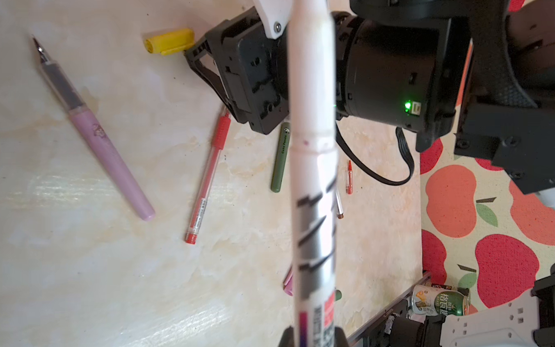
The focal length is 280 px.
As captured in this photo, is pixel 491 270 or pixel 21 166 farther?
pixel 491 270

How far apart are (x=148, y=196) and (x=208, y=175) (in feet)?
0.17

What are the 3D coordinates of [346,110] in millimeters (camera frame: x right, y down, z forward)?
(45, -38, 176)

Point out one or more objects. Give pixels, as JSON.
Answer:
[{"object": "white-barrelled pen", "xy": [314, 155]}]

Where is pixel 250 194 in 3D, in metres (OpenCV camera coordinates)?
(-0.028, 0.021, 0.301)

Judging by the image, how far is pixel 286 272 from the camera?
0.33 metres

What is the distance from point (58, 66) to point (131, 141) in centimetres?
5.8

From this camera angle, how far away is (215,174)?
0.881ft

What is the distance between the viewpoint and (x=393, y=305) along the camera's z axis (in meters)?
0.55

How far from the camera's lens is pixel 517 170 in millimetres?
121

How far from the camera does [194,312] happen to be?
0.822 ft

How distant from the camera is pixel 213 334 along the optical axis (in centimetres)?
26.2

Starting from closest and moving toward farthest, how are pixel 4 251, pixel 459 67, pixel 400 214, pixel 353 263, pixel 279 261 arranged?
pixel 459 67
pixel 4 251
pixel 279 261
pixel 353 263
pixel 400 214

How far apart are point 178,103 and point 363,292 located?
1.329ft

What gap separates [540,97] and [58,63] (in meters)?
0.27

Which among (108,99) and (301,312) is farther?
(108,99)

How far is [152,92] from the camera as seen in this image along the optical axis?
9.36 inches

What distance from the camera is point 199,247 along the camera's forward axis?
0.26 metres
